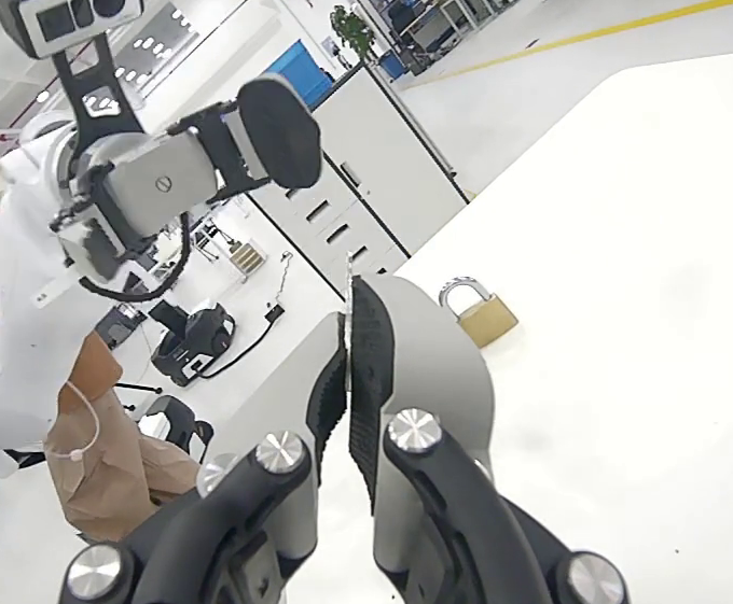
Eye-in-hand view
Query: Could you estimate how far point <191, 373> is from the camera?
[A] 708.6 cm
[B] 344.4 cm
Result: [B]
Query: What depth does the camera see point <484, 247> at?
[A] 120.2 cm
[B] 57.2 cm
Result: [B]
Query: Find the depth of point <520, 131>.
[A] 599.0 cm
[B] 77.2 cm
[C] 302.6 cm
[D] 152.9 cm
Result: [C]
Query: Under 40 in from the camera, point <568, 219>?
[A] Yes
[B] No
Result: [A]
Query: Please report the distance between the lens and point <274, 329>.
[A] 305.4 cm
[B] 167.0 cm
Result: [A]
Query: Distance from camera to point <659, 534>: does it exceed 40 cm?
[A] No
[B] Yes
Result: [A]
